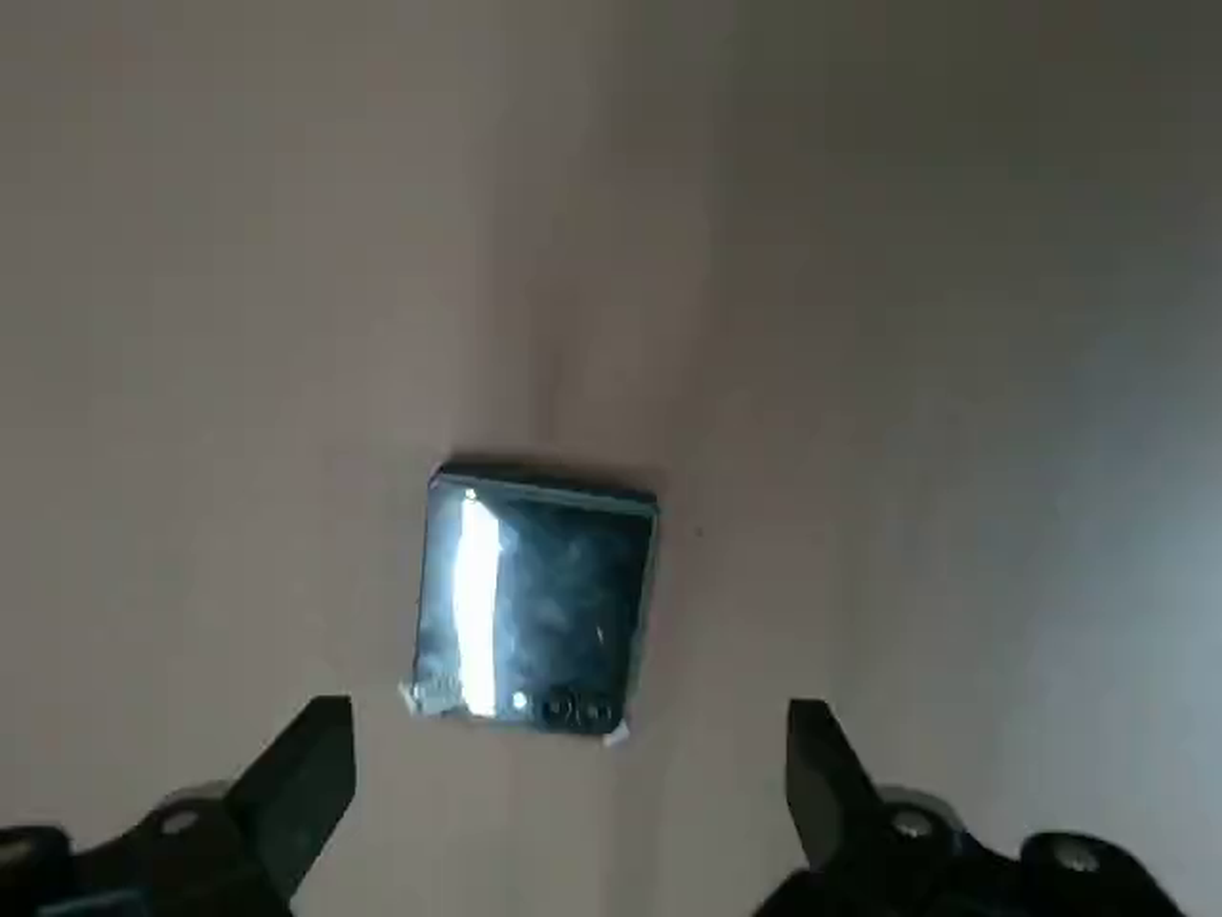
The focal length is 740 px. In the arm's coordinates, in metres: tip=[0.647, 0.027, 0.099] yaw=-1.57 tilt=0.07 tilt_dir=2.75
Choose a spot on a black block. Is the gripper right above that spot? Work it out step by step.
Black block: at (535, 600)
Spot straight below the gripper: (599, 576)
Error right in the image ≈ -0.021 m
Error up in the image ≈ -0.008 m
Image right, in the arm's axes = (cos(yaw), sin(yaw)) = (cos(-1.57), sin(-1.57)) = (0.001, -1.000)
Image up, in the arm's axes = (-sin(yaw), cos(yaw)) = (1.000, 0.001)
Move = error right · image right + error up · image up = -0.021 · (0.001, -1.000) + (-0.008) · (1.000, 0.001) = (-0.008, 0.021) m
Target = tip + move = (0.647, 0.027) + (-0.008, 0.021) = (0.639, 0.048) m
Distance to move = √((-0.008)² + 0.021²) = 0.022 m
Lined up (within 0.02 m)? 0.022 ≥ 0.02, so no
